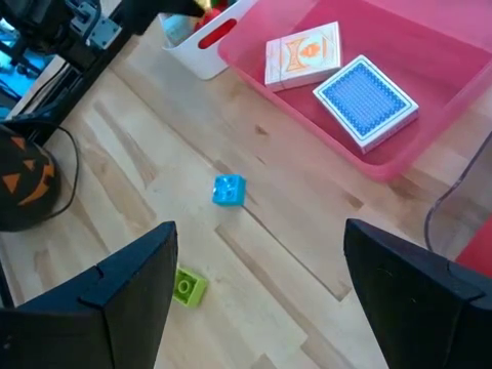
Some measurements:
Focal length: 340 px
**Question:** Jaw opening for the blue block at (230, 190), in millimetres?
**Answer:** about 37 millimetres

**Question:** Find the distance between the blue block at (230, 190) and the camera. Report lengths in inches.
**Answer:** about 15.2 inches

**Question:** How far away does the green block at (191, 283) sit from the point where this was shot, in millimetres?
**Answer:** about 369 millimetres

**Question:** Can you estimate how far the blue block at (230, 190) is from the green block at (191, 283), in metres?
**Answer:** about 0.112 metres

